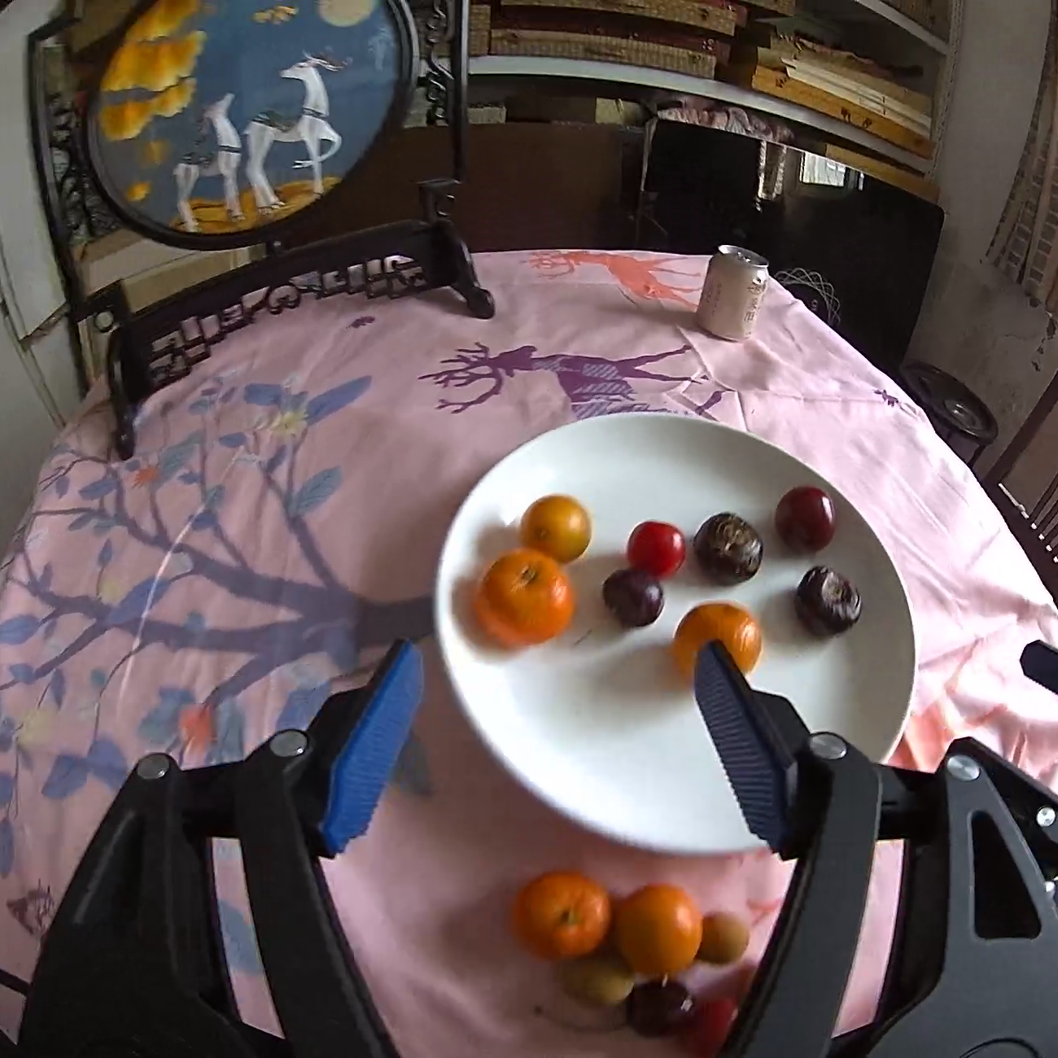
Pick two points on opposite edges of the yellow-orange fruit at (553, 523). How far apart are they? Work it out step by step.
Real size ≈ 3.5 cm
Opposite edges: (526, 510), (589, 541)
Size in pixels = √((589 - 526)² + (541 - 510)²) = 70 px
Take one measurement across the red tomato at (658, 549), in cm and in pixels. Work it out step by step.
Real size ≈ 3.2 cm
Opposite edges: (629, 536), (684, 561)
Size in pixels = √((684 - 629)² + (561 - 536)²) = 60 px
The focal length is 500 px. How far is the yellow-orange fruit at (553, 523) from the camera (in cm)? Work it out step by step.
Distance = focal length × real size / size in pixels = 500 × 3.5 / 70 = 25.0 cm
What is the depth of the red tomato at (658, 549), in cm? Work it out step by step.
Distance = focal length × real size / size in pixels = 500 × 3.2 / 60 = 26.7 cm
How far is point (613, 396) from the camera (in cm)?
36.9
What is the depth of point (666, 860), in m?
0.17
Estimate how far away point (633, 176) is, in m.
0.93
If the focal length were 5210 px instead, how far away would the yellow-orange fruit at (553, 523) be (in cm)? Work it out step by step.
Distance = focal length × real size / size in pixels = 5210 × 3.5 / 70 = 260.5 cm
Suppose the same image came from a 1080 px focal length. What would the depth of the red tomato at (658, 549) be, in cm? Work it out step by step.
Distance = focal length × real size / size in pixels = 1080 × 3.2 / 60 = 57.6 cm
